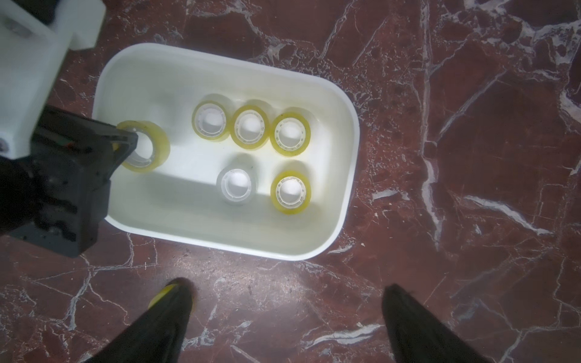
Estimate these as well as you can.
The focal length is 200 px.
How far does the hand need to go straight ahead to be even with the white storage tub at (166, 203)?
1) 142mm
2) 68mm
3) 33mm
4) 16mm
1)
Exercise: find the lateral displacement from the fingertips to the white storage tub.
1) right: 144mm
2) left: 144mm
2)
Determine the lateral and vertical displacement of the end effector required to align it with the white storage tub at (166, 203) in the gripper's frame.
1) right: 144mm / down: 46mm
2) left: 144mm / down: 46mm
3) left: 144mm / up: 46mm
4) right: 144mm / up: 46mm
2)
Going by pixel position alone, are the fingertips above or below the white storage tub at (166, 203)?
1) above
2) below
2)
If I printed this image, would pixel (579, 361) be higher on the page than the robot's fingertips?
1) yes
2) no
2)
